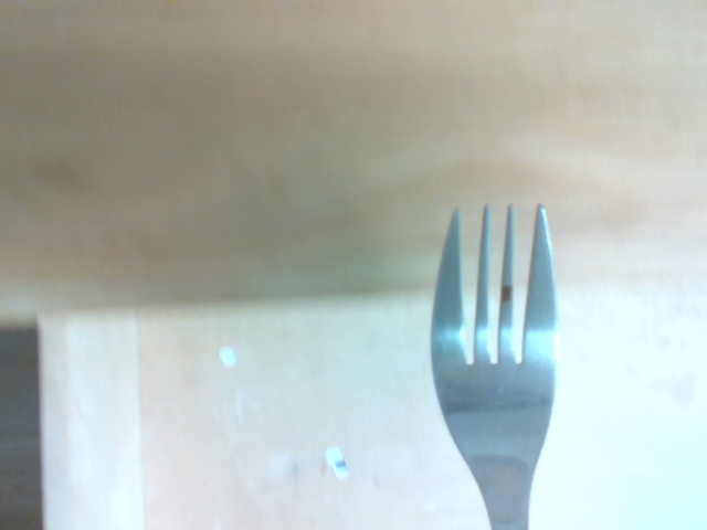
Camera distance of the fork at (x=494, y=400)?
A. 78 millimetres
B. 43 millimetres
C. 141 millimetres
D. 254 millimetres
C
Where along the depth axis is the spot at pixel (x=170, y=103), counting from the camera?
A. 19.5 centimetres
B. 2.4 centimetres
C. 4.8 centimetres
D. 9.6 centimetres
A
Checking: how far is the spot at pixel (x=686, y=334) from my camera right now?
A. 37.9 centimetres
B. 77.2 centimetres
A
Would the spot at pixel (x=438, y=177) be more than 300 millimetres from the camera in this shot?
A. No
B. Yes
A
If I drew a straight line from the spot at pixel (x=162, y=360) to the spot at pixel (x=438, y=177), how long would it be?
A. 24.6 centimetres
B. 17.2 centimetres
A
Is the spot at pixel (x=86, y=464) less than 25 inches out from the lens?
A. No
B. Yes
B
